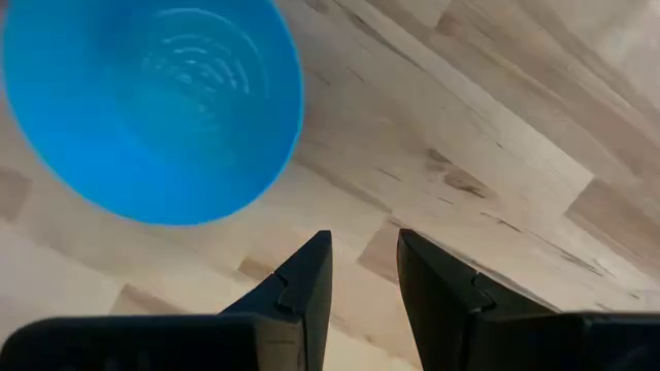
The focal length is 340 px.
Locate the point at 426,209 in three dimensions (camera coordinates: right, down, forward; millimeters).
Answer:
(59, 15, 213)

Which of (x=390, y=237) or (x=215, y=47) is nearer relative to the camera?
(x=215, y=47)

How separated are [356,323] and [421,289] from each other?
6.68 inches

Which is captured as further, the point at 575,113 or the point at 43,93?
the point at 575,113

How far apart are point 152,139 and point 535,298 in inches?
10.83

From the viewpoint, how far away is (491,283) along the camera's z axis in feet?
0.221

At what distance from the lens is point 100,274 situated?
0.210 metres

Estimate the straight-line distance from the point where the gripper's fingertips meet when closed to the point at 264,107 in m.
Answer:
0.100

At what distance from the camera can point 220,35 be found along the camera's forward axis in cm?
17.0

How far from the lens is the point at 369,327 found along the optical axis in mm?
236

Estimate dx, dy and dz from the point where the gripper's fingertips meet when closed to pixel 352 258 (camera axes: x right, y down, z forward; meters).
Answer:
(0.001, 0.029, 0.110)

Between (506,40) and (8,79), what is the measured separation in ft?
0.793

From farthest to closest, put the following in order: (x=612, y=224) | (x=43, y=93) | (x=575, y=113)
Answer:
(x=612, y=224)
(x=575, y=113)
(x=43, y=93)

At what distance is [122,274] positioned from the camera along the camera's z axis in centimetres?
21.1

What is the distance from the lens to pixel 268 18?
162 millimetres

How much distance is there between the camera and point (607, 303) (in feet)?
0.805

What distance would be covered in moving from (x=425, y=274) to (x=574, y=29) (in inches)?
7.66

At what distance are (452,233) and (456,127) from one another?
2.74 inches

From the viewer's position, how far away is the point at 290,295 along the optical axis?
2.51 inches

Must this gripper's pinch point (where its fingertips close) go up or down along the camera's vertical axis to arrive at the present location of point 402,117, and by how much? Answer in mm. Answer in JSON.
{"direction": "up", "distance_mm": 59}

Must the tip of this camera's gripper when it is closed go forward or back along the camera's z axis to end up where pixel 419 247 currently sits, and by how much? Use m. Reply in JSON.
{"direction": "back", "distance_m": 0.020}

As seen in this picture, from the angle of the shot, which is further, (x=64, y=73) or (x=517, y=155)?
(x=517, y=155)

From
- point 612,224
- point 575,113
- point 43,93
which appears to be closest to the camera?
point 43,93

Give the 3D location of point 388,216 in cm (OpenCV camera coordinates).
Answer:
(3.4, 1.9, 21.3)

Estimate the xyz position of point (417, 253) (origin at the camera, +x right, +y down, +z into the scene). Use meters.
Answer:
(0.021, 0.017, 0.084)

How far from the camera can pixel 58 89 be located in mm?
150

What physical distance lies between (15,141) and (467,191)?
0.265 m
